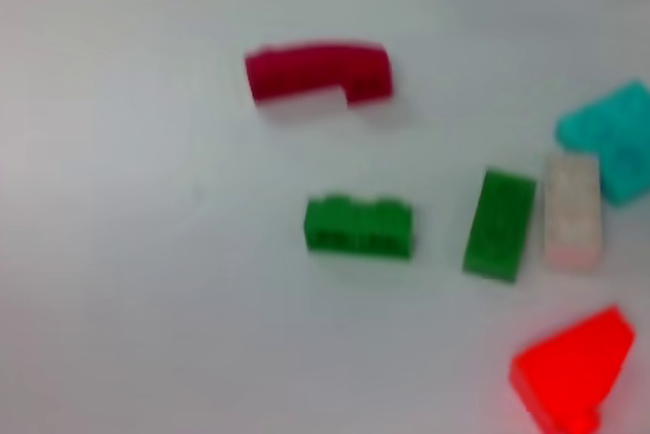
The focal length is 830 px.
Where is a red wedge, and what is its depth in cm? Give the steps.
Position in the image: (573, 375)
Edges: (526, 408), (625, 358)
Span in the image = √((625 - 526)² + (408 - 358)²) = 111 px
Physical span ≈ 2.8 cm
Distance = focal length · physical span / span in the image = 830 · 2.8 / 111 = 20.9 cm
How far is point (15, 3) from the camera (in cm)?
31.8
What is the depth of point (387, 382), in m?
0.229
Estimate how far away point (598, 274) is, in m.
0.242
